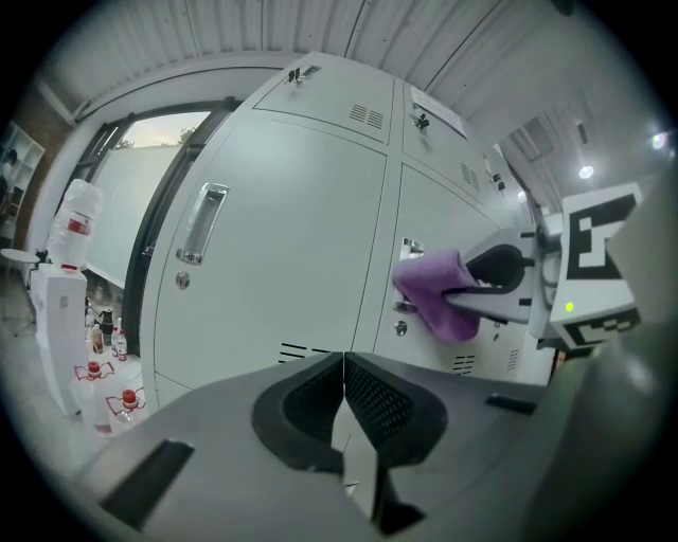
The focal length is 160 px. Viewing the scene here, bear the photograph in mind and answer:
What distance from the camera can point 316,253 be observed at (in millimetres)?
192

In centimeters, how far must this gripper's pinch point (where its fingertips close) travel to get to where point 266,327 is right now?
11.1

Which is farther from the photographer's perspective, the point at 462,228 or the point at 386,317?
the point at 462,228

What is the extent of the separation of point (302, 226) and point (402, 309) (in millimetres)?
175

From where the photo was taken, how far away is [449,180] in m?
0.28

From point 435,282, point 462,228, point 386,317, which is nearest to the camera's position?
point 435,282

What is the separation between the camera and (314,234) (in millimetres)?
194

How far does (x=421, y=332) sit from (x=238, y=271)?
26.2 centimetres

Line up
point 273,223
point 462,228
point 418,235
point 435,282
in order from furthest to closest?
point 462,228 → point 418,235 → point 273,223 → point 435,282

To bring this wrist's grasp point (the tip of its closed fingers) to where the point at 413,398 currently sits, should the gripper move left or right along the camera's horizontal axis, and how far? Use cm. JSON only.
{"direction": "right", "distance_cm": 2.0}

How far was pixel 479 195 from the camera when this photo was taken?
304 mm

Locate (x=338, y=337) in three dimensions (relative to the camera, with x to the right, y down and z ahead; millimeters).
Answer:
(-3, 81, 188)

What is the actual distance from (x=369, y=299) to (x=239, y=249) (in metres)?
0.17

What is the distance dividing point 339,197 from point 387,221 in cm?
7.7

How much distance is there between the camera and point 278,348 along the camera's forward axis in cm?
16.9

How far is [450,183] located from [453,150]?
143 mm

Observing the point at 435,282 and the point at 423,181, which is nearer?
the point at 435,282

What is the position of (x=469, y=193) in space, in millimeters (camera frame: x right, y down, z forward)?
(302, -184, 291)

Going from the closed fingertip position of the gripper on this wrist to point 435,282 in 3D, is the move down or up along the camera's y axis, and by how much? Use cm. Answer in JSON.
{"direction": "up", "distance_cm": 4.2}

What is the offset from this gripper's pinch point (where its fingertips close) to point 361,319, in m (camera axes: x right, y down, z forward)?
(0.019, 0.007, 0.087)

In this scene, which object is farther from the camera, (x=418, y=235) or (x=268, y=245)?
(x=418, y=235)

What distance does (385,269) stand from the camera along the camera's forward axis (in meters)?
0.21

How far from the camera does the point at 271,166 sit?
0.19 m

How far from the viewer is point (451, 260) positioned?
0.14 meters

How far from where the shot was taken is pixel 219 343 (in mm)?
152

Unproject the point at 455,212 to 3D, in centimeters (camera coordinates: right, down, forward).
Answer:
(22.5, -11.7, 26.5)

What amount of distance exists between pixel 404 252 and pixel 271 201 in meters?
0.19
